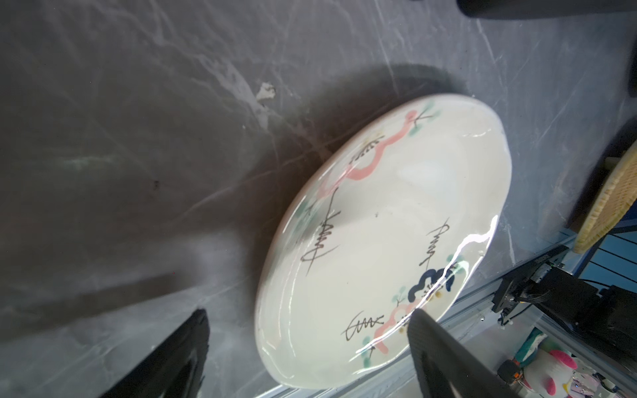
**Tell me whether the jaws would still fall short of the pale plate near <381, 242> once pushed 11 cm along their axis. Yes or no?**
no

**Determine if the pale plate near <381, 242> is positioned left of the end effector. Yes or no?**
no

